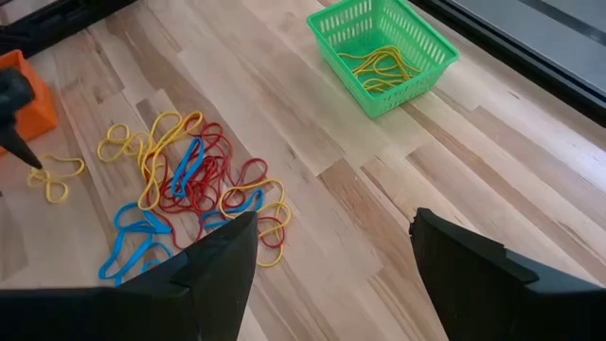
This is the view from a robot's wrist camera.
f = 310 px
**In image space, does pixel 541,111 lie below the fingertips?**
no

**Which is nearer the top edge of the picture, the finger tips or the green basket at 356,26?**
the green basket at 356,26

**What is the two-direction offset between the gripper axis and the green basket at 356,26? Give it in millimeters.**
53 millimeters to the right; 92 millimeters up

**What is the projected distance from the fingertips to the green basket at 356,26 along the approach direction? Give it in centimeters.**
35.7 centimeters

